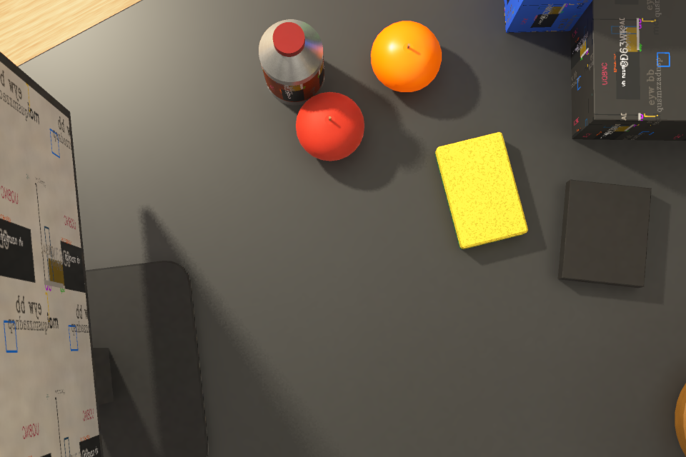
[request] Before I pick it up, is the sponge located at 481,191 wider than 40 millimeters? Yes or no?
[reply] Yes
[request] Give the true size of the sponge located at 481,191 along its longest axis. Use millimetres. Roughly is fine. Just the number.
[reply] 109
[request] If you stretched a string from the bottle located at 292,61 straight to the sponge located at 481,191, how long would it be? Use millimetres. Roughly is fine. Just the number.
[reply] 240
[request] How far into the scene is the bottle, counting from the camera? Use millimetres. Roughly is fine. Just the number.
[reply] 989
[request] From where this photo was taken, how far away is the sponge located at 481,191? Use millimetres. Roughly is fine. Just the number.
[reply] 1073
